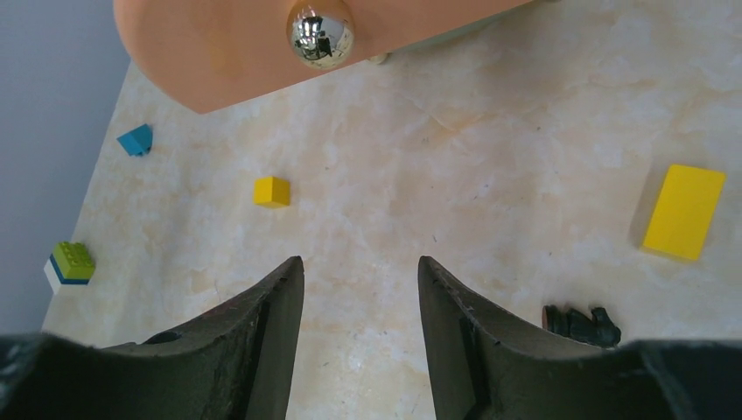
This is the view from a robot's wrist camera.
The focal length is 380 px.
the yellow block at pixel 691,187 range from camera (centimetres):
20.5
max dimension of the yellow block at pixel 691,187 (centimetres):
4.9
